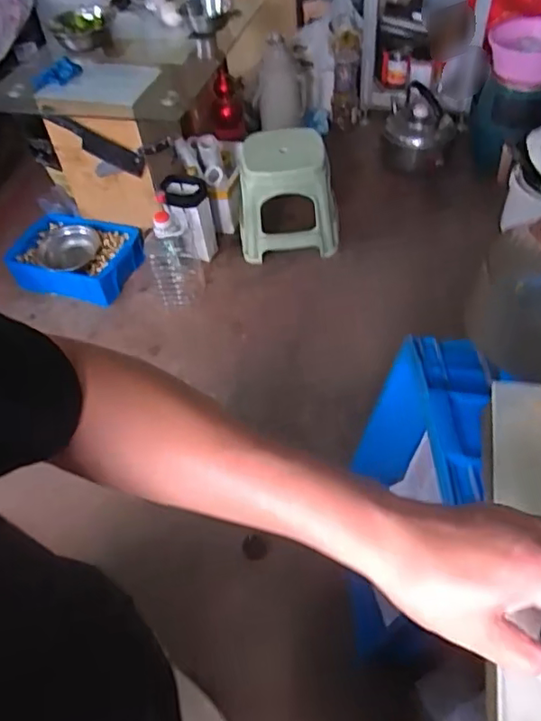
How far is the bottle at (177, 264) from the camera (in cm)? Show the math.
Edges: (157, 212), (188, 303)
Physical size ≈ 28.1 cm
Size in the image = √((188 - 157)² + (303 - 212)²) = 96 px
Focal length ≈ 570 px
Distance from the camera = focal length · physical size / size in the image = 570 · 28.1 / 96 = 166.8 cm
